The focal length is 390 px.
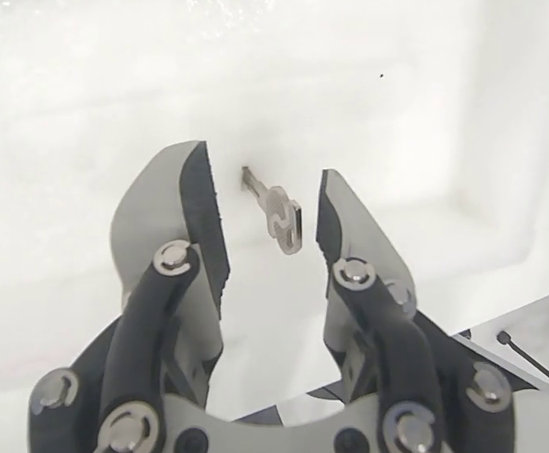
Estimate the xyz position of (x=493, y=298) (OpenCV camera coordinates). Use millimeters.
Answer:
(156, 51, 282)

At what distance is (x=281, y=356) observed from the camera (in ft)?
0.839

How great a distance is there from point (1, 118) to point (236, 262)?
0.111 metres

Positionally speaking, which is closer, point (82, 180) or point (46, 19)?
point (46, 19)

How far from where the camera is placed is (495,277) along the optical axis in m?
0.267

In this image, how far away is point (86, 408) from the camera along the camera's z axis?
73mm

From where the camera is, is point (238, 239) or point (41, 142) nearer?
point (41, 142)

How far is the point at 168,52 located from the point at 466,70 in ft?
0.397

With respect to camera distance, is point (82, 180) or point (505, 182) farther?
point (505, 182)

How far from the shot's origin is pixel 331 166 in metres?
0.164

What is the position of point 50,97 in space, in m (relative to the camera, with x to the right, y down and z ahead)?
(-0.077, -0.044, 0.124)

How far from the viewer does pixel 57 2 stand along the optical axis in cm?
10.9

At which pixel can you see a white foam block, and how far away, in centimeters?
(166, 2), 11.6 centimeters

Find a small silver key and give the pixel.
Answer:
[279,214]

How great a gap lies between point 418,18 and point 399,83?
2.6 centimetres

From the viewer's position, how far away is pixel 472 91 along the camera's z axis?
6.25 inches

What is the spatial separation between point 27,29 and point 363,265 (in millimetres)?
125

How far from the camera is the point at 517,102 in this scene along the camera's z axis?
162 mm

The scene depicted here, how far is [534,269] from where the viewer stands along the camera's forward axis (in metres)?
0.273
